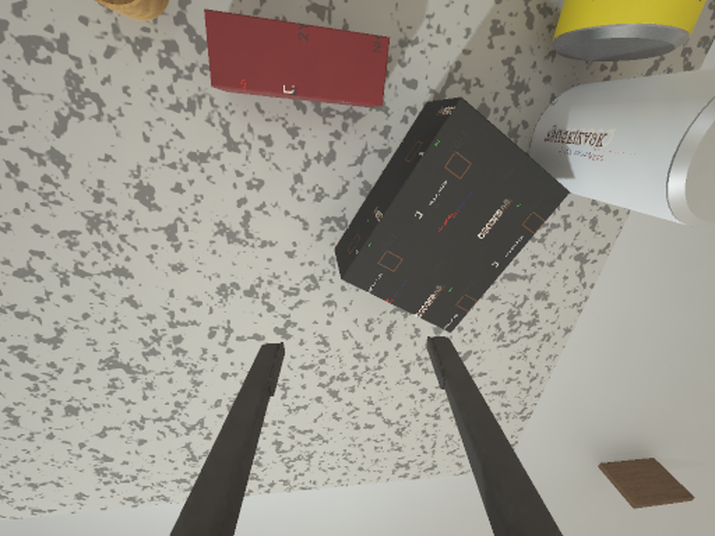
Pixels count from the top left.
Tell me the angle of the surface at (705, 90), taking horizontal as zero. 90°
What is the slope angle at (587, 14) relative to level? 73°
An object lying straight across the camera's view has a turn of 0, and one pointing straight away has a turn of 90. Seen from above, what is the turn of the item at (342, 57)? 5°
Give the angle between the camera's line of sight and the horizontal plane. 63°
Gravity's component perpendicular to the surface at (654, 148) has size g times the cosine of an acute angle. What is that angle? 90°
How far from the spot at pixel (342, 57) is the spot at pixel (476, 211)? 5 in
